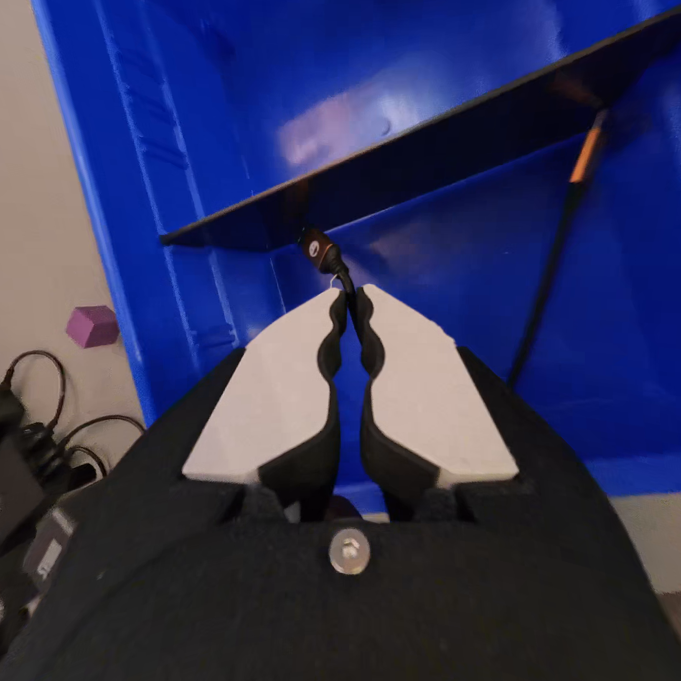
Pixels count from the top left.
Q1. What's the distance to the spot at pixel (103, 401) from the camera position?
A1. around 12.1 in

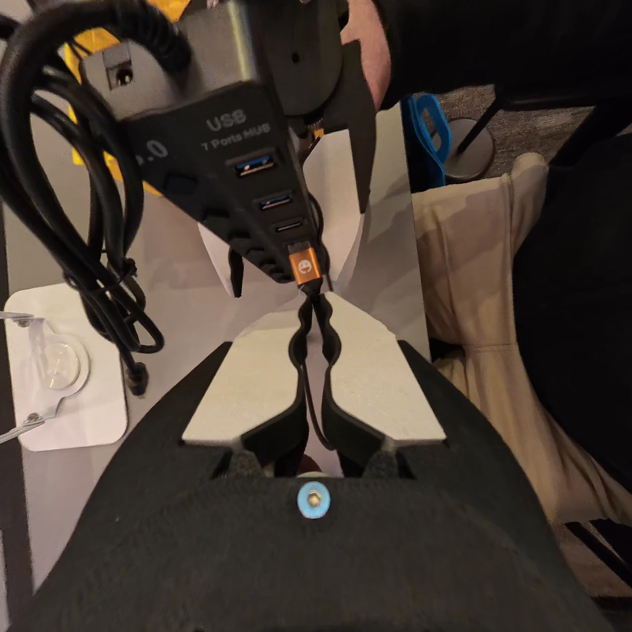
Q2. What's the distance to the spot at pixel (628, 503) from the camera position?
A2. around 11.2 in

